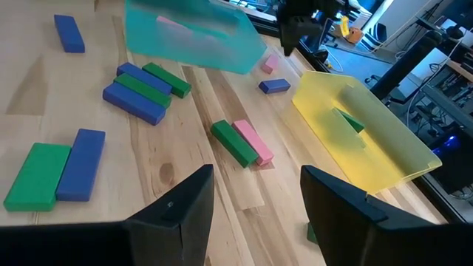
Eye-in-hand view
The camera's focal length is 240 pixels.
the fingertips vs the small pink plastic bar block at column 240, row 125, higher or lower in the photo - Lower.
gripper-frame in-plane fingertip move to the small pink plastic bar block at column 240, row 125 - Left by 12 mm; down by 59 mm.
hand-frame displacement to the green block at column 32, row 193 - Left by 179 mm; down by 57 mm; forward by 67 mm.
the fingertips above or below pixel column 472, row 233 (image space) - Above.
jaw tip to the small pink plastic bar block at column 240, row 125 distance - 250 mm.
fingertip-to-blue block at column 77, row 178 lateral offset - Left by 157 mm.
